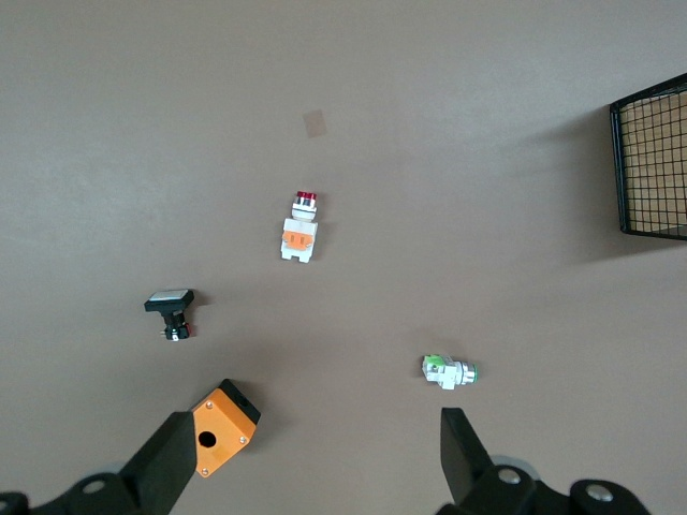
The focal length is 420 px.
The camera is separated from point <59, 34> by 48.6 centimetres.
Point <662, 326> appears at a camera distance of 52.9 centimetres.
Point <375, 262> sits 52.3 centimetres from the camera.
